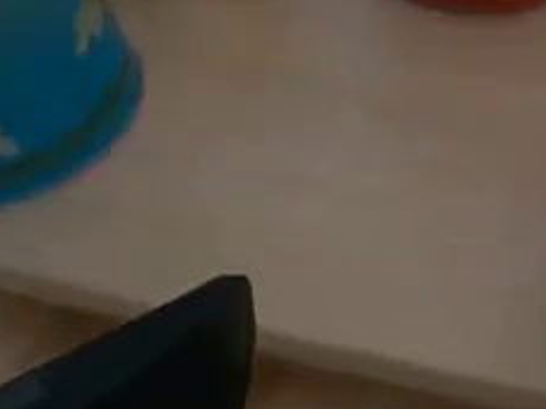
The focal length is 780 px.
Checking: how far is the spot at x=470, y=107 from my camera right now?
Around 197 mm.
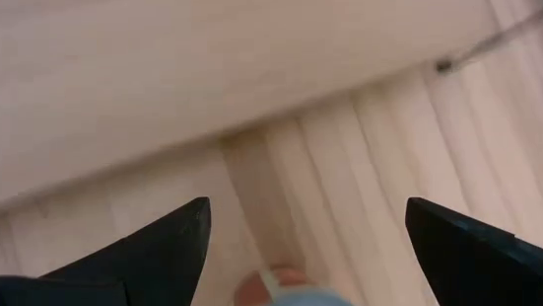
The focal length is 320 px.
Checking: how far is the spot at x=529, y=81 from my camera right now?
Around 228 mm.
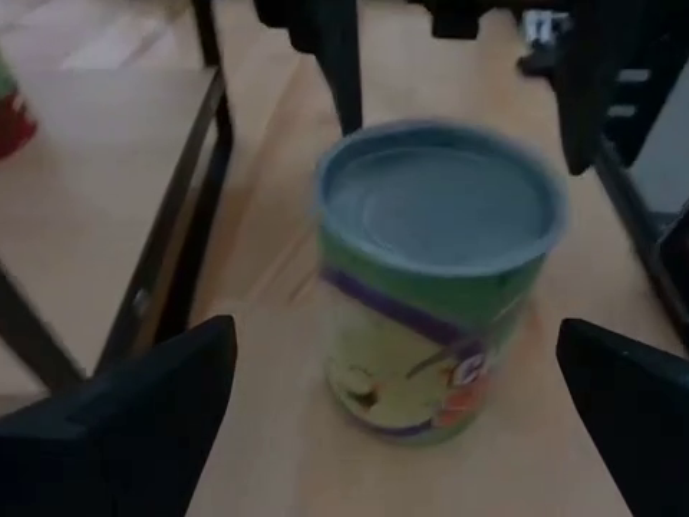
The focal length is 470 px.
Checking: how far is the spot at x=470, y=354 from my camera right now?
Around 122 mm.
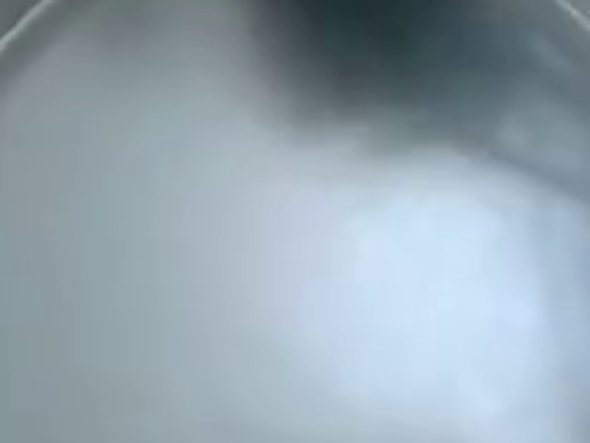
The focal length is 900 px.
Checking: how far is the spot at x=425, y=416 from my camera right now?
Around 80 mm.
